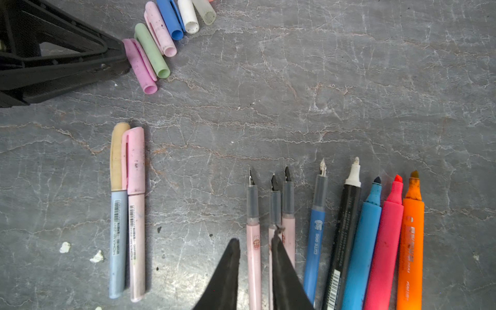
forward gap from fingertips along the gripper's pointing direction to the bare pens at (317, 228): 4.8 centimeters
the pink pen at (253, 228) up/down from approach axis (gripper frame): 3.7 centimeters down
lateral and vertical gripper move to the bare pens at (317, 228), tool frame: 5.7 centimeters to the right, 3.9 centimeters down
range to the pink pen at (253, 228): 15.3 centimeters
